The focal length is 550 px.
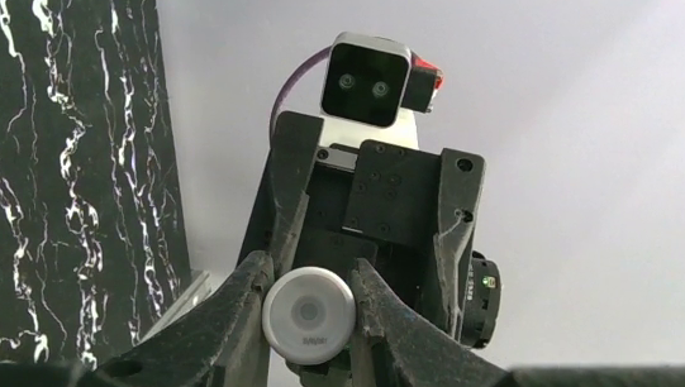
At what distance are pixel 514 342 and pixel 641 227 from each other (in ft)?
0.80

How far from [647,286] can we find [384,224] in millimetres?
660

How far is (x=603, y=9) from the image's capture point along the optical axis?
2.211 ft

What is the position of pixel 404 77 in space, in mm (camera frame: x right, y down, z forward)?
(32, -60, 285)

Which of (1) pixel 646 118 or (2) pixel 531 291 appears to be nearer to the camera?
(1) pixel 646 118

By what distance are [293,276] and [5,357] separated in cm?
49.0

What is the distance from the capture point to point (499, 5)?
70.8 centimetres

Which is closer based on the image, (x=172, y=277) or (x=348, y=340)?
(x=348, y=340)

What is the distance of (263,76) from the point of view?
0.79 m

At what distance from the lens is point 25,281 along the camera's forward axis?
502 mm

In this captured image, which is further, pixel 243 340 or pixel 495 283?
pixel 495 283

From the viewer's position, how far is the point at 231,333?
8.8cm

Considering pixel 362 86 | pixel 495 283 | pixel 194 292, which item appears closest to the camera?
pixel 362 86

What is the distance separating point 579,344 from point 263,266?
806 millimetres

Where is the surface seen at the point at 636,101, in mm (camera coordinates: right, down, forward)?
(366, -114, 696)

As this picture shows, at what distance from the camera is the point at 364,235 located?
259 millimetres

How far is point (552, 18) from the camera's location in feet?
2.28

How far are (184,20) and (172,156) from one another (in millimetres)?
197

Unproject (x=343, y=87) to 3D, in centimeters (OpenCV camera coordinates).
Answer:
(0.0, -5.6, 29.0)

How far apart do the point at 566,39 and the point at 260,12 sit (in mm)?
405

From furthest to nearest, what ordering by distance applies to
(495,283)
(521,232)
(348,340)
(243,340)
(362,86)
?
1. (521,232)
2. (495,283)
3. (362,86)
4. (348,340)
5. (243,340)

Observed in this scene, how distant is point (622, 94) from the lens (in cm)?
69.8

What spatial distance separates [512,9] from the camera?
70.6cm
